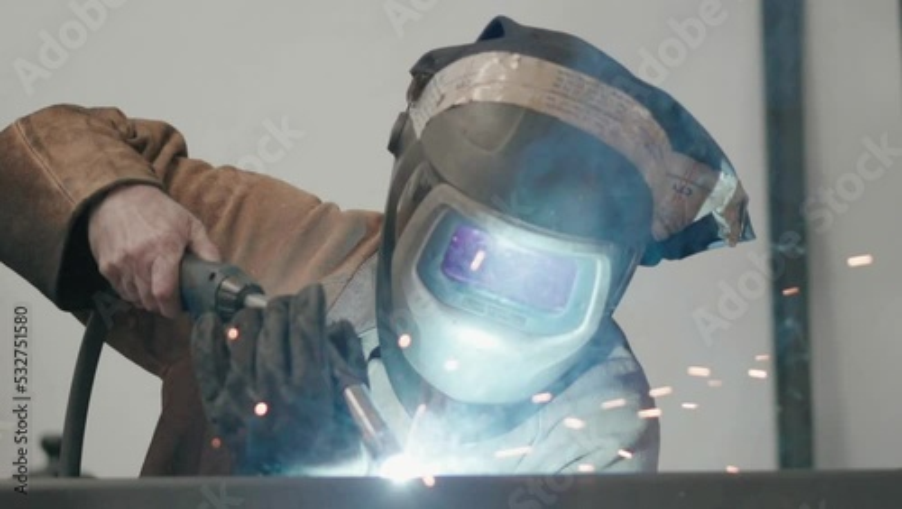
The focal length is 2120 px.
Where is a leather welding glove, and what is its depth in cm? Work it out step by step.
Position in the image: (280, 383)
Edge pixels: (255, 309), (309, 466)
Apparent size = sqrt((309 - 255)^2 + (466 - 309)^2) = 166 px
Actual size ≈ 12.8 cm
Distance from the camera = focal length * actual size / apparent size = 2120 * 12.8 / 166 = 163.5 cm
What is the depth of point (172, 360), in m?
1.68
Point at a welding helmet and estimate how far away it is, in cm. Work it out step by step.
Position in the image: (533, 210)
Edge pixels: (395, 390), (634, 80)
Apparent size = sqrt((634 - 395)^2 + (390 - 80)^2) = 391 px
Actual size ≈ 30.4 cm
Distance from the camera = focal length * actual size / apparent size = 2120 * 30.4 / 391 = 164.8 cm
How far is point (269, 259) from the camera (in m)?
1.69
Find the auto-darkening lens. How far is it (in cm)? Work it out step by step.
Position in the image: (509, 269)
Edge pixels: (446, 249), (572, 289)
Apparent size = sqrt((572 - 446)^2 + (289 - 249)^2) = 132 px
Actual size ≈ 10.2 cm
Distance from the camera = focal length * actual size / apparent size = 2120 * 10.2 / 132 = 163.8 cm
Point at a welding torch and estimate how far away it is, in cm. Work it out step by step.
Position in the image: (248, 293)
Edge pixels: (183, 259), (401, 452)
Apparent size = sqrt((401 - 183)^2 + (452 - 259)^2) = 291 px
Actual size ≈ 22.7 cm
Distance from the camera = focal length * actual size / apparent size = 2120 * 22.7 / 291 = 165.4 cm
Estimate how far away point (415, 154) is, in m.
1.67
